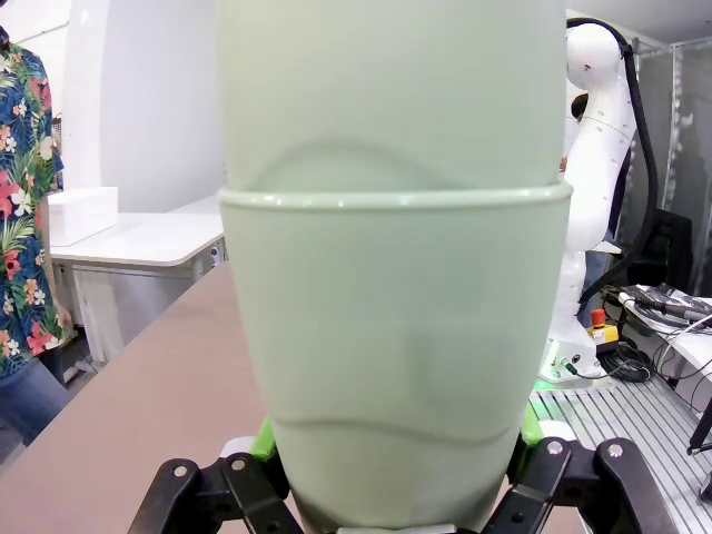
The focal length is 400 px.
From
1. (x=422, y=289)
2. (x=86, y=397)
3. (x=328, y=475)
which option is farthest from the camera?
(x=86, y=397)

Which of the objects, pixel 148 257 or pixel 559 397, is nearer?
pixel 559 397

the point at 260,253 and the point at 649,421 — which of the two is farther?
the point at 649,421

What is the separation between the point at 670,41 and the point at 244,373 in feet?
14.882

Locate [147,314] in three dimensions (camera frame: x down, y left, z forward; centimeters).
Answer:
(23.3, 126.4, 216.3)

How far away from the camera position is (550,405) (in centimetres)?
70.8

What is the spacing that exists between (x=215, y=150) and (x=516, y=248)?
322.7 cm

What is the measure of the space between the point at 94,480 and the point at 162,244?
3.099ft

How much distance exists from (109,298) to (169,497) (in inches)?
86.87

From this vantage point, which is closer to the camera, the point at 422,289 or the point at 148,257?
the point at 422,289

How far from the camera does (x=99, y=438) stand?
368 millimetres

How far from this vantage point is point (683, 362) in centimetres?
72.0

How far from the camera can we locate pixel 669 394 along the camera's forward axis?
0.706 meters

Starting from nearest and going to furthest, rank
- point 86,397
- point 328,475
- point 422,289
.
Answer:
1. point 422,289
2. point 328,475
3. point 86,397

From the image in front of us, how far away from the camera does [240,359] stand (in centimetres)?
56.9

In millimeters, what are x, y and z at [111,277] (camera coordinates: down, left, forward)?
(13, 1299, 1836)

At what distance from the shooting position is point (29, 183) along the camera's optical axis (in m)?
0.568

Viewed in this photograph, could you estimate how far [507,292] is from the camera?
65 mm

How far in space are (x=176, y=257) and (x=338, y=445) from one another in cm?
107.0

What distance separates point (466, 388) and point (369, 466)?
0.090 ft

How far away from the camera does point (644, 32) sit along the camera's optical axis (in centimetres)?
268.7

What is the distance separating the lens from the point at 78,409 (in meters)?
0.406

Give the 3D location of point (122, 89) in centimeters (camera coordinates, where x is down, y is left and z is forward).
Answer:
(-95.5, 122.1, 166.9)
